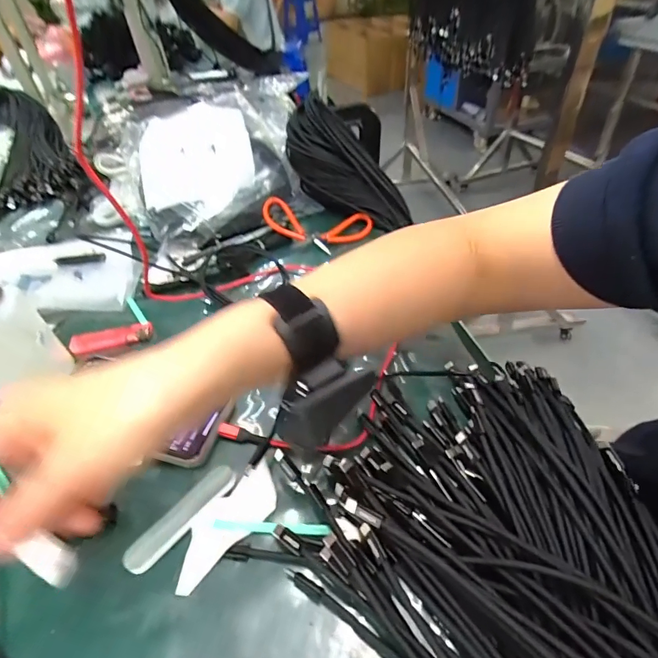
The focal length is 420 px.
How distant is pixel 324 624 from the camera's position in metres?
0.247

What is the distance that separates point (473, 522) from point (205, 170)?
1.879 ft

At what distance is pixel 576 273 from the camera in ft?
0.804

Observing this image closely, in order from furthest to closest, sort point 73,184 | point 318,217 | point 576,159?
point 576,159 > point 73,184 > point 318,217

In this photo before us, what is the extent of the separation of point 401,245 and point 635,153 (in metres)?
0.136

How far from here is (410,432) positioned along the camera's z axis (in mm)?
328

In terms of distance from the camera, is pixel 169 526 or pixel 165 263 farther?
pixel 165 263

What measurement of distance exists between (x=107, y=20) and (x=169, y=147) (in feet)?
4.713

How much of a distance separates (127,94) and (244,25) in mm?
1249

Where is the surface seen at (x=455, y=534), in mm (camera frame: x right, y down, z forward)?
(76, 124, 251)

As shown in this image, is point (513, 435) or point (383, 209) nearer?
point (513, 435)

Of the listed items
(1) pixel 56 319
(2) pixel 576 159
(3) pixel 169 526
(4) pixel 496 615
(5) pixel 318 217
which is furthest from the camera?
(2) pixel 576 159

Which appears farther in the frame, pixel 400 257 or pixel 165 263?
pixel 165 263

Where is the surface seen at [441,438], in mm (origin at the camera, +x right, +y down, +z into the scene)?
(86, 84, 320)

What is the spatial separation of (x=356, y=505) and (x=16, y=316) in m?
0.308

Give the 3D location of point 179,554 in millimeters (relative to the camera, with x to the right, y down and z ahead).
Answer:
(-99, 150, 276)

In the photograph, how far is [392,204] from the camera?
565 millimetres

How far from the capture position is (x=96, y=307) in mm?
474

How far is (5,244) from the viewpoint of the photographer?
60.0 centimetres

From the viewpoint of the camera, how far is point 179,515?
0.293 m

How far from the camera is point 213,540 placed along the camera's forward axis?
0.280m

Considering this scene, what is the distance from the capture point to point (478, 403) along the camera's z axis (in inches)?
12.70

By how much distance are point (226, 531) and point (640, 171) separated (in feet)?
1.067
